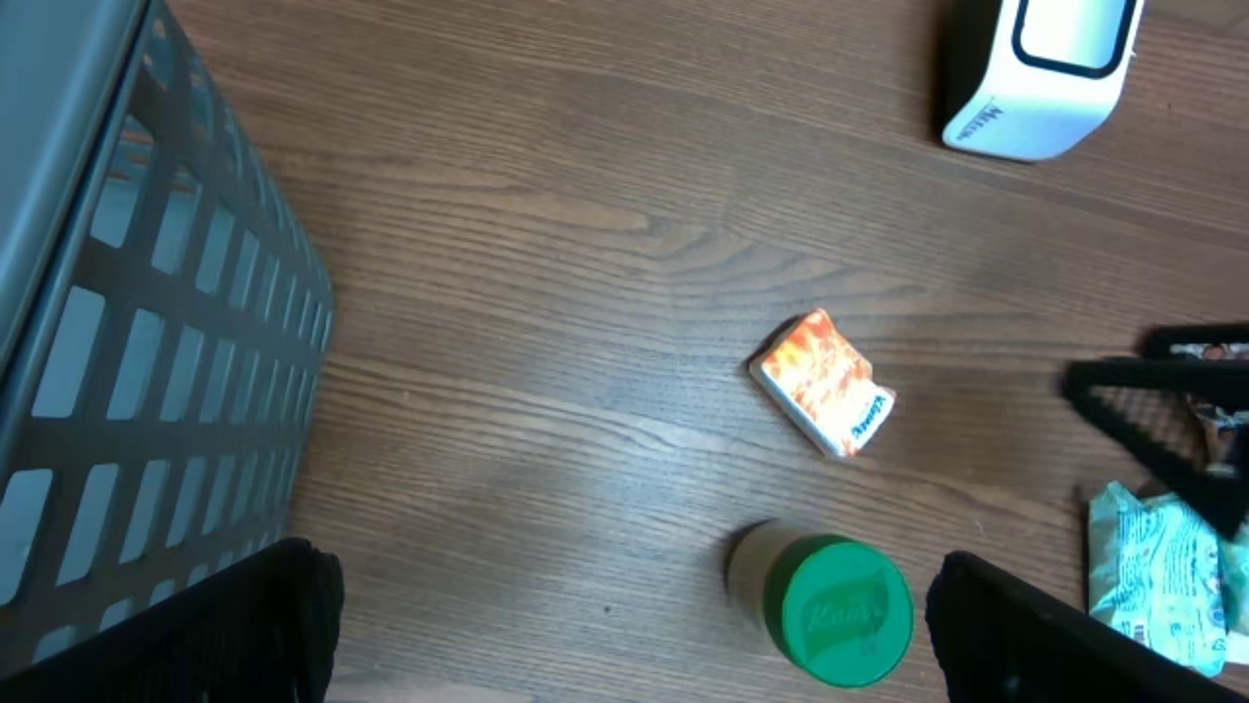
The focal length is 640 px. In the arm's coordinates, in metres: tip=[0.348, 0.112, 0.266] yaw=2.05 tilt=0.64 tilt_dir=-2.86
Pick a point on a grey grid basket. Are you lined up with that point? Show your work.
Grey grid basket: at (166, 299)
Spot straight below the gripper: (553, 490)
Gap right in the picture ≈ -0.104 m
Gap up in the picture ≈ 0.054 m
Picture right, in the arm's axes = (cos(yaw), sin(yaw)) = (cos(2.05), sin(2.05)) = (-0.461, 0.887)
Picture up, in the arm's axes = (-sin(yaw), cos(yaw)) = (-0.887, -0.461)
Move = gap right * picture right + gap up * picture up = -0.104 * (-0.461, 0.887) + 0.054 * (-0.887, -0.461) = (0.000, -0.117) m
Goal = tip + move = (0.348, 0.112) + (0.000, -0.117) = (0.348, -0.005) m
Length of the move = sqrt(0.000^2 + (-0.117)^2) = 0.117 m
Lined up (within 0.02 m)? 0.117 >= 0.02, so no
